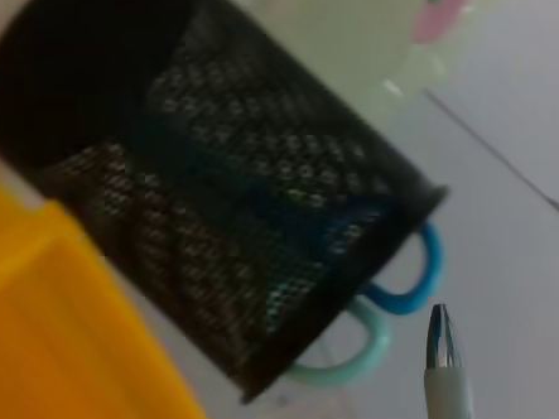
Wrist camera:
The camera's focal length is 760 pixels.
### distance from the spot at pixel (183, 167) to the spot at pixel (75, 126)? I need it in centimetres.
3.0cm

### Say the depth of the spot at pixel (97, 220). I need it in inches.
7.6in

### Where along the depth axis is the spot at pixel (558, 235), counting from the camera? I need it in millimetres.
483mm

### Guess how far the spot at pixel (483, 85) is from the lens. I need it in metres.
0.535m

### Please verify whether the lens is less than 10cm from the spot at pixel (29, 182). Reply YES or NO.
NO

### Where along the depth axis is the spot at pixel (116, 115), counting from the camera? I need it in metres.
0.182m

